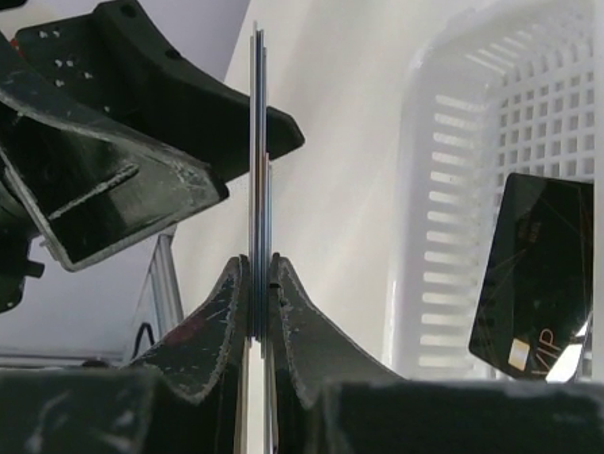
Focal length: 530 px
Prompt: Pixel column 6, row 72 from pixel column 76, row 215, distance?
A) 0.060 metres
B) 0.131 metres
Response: A) 0.060 metres

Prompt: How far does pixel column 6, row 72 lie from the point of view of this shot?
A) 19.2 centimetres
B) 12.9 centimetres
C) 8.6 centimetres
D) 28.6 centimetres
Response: A) 19.2 centimetres

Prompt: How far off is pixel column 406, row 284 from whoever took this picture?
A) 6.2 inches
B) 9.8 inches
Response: B) 9.8 inches

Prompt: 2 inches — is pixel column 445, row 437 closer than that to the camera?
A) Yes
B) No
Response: A) Yes

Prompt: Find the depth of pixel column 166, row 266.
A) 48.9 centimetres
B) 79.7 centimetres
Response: B) 79.7 centimetres

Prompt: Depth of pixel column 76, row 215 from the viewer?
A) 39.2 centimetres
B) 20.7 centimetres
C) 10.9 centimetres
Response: B) 20.7 centimetres

